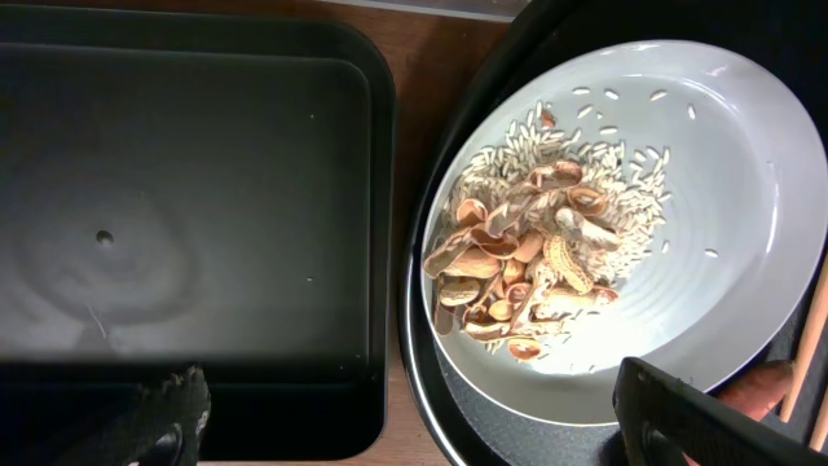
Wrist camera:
[INFO] the black rectangular tray near (194, 194) camera distance: 19.0 centimeters
[INFO] up/down move to align with the black rectangular tray near (194, 194) (tool frame): 0.4 centimeters up
[INFO] the black rectangular tray near (194, 194) left or right of hand: left
